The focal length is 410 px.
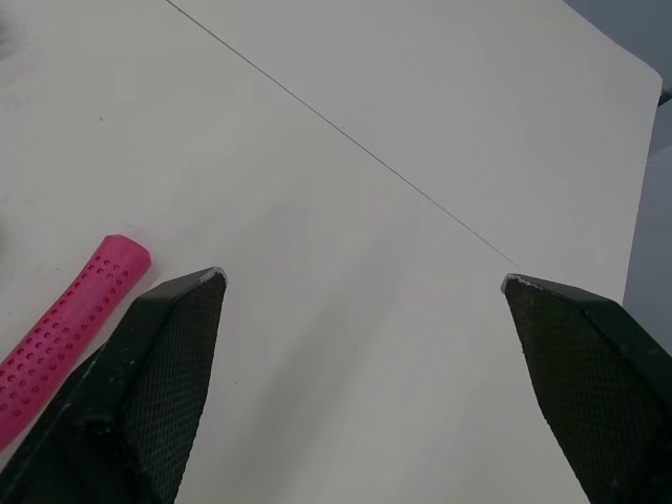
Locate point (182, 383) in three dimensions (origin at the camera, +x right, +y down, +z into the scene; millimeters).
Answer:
(-27, 23, 72)

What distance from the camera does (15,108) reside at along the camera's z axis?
21.0 centimetres

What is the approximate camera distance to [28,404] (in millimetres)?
156

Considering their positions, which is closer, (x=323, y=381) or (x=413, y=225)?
(x=323, y=381)

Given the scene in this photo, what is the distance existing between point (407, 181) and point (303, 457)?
0.19 meters

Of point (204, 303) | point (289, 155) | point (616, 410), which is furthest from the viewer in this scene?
point (289, 155)

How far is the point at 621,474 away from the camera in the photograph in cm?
6.2

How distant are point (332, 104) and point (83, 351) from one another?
220mm

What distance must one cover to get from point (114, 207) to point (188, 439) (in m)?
0.17

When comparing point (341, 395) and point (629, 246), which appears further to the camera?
point (629, 246)

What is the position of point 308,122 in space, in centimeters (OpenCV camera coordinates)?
(-2.0, -9.1, 28.0)

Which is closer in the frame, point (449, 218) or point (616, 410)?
point (616, 410)

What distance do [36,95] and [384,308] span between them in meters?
0.22

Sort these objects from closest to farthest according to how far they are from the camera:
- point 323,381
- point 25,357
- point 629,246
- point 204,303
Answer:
point 204,303 < point 25,357 < point 323,381 < point 629,246

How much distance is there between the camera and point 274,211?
9.46 inches

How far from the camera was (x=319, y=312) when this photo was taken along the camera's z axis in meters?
0.22

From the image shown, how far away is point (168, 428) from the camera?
0.216 ft

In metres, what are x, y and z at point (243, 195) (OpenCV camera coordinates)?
(-0.055, -0.034, 0.237)

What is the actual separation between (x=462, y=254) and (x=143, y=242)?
0.651 ft

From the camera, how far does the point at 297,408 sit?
19.6cm

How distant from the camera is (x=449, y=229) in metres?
0.29

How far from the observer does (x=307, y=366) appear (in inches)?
8.18
